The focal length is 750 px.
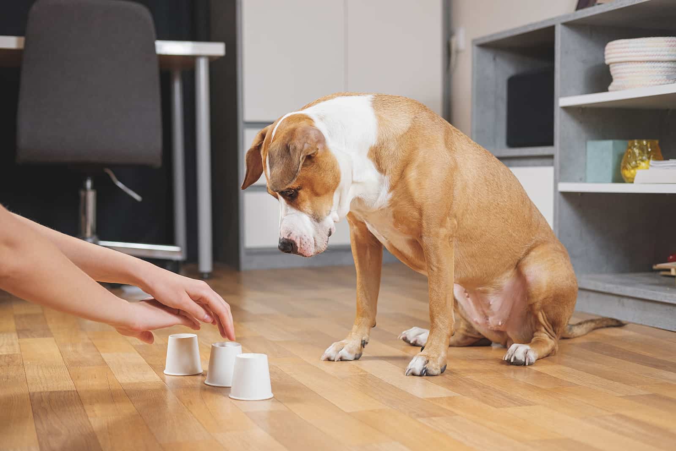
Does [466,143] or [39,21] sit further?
[39,21]

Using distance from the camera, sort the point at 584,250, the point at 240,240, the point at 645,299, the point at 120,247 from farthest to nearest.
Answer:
the point at 240,240 > the point at 120,247 > the point at 584,250 > the point at 645,299

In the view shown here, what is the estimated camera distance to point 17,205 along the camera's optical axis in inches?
161

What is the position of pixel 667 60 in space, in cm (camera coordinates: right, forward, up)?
(109, 247, 55)

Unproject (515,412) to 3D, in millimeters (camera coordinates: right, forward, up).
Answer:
(327, 1375, -344)

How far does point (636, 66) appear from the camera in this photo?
8.21 ft

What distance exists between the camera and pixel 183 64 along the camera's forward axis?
3.77m

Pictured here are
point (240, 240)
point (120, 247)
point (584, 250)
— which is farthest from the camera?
point (240, 240)

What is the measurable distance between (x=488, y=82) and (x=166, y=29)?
203 centimetres

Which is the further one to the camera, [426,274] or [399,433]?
[426,274]

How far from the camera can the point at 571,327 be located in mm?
2145

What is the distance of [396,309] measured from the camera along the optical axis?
2.68m

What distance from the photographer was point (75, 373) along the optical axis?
66.6 inches

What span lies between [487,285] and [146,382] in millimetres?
899

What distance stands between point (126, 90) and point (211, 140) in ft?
4.62

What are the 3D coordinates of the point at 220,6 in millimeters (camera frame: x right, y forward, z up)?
(-660, 4211, 1235)

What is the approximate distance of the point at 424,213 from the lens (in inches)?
67.5

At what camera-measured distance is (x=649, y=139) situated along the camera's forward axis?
9.40 ft

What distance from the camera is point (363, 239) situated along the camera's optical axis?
1.92 meters

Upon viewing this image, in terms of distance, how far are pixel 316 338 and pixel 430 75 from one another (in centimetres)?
253

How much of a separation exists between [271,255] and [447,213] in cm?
237

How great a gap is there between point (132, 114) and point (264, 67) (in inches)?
39.1

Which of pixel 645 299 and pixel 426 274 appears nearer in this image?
pixel 426 274
